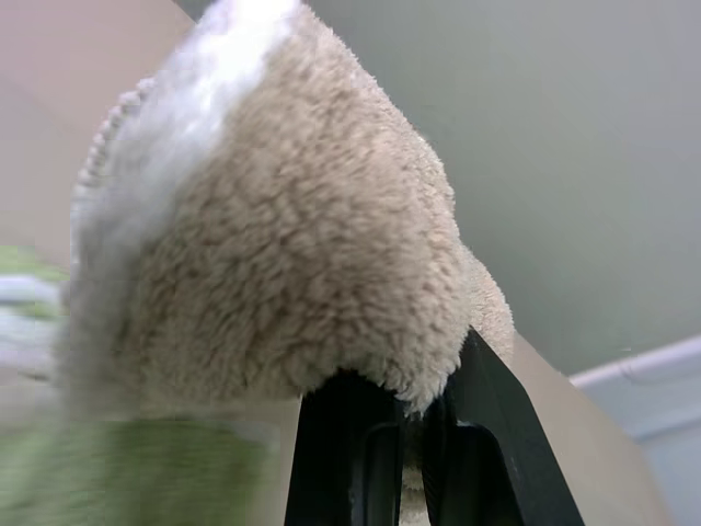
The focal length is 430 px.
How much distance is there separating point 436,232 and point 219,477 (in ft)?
0.45

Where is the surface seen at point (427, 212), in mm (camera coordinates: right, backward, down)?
(11, -63, -8)

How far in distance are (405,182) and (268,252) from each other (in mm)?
22

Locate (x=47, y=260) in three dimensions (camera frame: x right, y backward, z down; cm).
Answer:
(-13.0, -18.2, -0.2)

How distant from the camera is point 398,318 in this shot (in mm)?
57

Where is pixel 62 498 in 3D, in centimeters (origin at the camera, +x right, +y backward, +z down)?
(-8.2, -12.1, 6.7)

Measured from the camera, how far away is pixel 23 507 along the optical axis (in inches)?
4.49

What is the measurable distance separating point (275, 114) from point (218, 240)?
0.02 m

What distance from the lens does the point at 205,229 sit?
0.06m

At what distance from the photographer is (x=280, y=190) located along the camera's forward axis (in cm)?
5.5

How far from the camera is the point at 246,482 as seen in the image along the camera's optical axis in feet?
0.54

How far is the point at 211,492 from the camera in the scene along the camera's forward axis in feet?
0.50

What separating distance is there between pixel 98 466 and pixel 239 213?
0.12m

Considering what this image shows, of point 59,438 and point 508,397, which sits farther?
point 59,438

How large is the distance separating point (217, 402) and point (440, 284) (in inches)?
1.48

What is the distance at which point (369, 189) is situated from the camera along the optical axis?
0.190 ft

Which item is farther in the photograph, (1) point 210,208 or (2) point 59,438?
(2) point 59,438

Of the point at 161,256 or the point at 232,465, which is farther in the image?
the point at 232,465

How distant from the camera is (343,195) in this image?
56mm

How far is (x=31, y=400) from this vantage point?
12.9 cm
